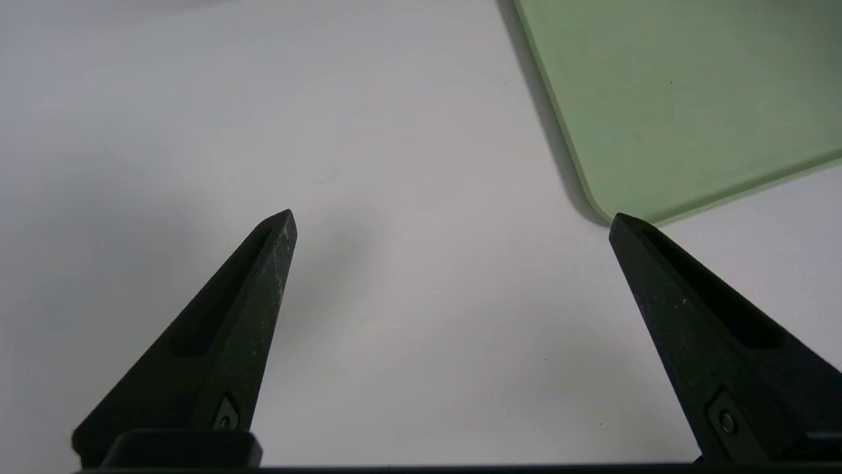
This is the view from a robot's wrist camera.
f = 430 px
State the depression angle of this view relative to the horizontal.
82 deg
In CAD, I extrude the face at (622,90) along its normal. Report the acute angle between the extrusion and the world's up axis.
0 deg
